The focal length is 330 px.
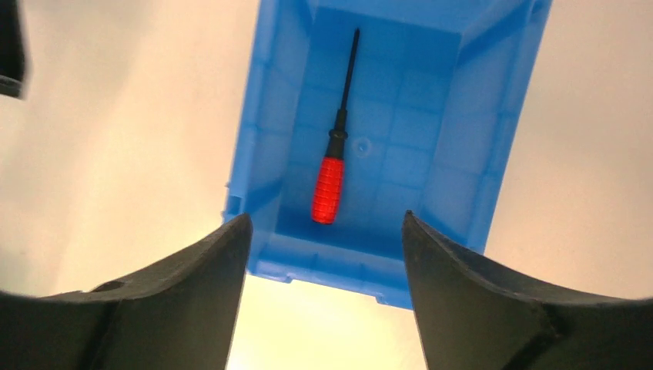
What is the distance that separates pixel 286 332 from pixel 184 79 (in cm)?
25.5

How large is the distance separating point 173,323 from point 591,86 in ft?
1.14

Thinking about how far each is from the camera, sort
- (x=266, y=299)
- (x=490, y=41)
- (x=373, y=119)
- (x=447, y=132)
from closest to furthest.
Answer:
1. (x=490, y=41)
2. (x=447, y=132)
3. (x=373, y=119)
4. (x=266, y=299)

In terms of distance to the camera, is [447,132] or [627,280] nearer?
[447,132]

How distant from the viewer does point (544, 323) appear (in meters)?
0.05

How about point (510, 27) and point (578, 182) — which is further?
point (578, 182)

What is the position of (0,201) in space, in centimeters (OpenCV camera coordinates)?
(-32.1, 1.6, 32.1)

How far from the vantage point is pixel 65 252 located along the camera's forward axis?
0.32 m

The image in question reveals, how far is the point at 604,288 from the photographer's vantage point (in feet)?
0.99

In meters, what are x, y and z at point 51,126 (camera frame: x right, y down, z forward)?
(-0.262, -0.055, 0.309)

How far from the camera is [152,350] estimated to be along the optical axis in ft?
0.22

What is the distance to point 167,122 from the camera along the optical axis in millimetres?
302

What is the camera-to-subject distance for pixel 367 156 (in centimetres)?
29.3

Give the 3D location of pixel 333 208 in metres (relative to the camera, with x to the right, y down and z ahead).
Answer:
(0.004, 0.020, 0.284)

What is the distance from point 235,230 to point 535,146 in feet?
0.90

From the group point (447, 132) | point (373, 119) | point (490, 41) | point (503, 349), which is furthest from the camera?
point (373, 119)

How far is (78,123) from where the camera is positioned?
30.7cm

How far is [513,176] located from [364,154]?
133 mm

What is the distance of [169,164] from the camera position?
0.31 meters

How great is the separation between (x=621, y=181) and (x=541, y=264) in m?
0.10

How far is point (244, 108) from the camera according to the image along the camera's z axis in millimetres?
186

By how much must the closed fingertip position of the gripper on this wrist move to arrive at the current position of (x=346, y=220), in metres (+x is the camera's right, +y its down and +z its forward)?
(0.018, 0.015, 0.153)

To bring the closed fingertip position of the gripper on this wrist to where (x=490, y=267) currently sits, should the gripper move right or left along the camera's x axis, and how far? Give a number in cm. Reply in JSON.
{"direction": "right", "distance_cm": 4.4}

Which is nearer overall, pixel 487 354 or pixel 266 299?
pixel 487 354

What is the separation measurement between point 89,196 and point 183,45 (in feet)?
0.56

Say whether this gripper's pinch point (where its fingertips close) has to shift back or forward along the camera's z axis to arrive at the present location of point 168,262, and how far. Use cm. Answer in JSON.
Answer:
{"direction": "back", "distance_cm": 5.7}

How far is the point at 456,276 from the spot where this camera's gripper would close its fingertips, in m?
0.07
